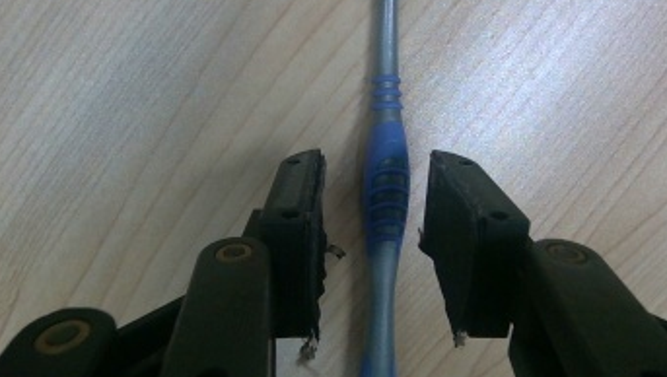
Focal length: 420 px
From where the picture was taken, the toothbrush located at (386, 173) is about 11 centimetres away.
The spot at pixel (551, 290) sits 6 centimetres from the camera.
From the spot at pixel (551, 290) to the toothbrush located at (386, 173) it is 6 centimetres.
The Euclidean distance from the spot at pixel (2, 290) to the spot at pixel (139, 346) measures 10 centimetres.
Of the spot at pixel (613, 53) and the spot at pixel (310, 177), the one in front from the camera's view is the spot at pixel (310, 177).
